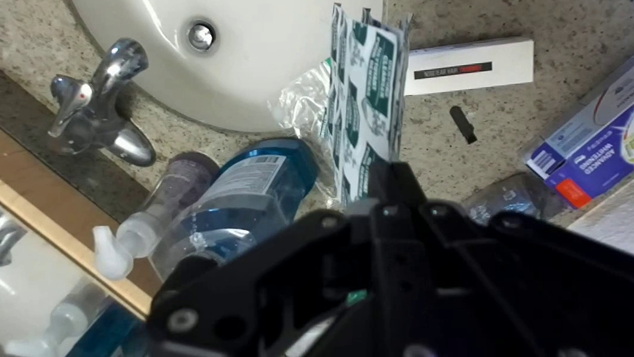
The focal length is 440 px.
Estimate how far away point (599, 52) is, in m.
0.452
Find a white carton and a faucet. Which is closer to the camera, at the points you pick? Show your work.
White carton: at (468, 68), depth ≈ 43.6 cm
Faucet: at (103, 107), depth ≈ 48.1 cm
Comparison: 43.6 < 48.1
Answer: white carton
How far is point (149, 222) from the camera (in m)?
0.431
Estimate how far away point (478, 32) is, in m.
0.462
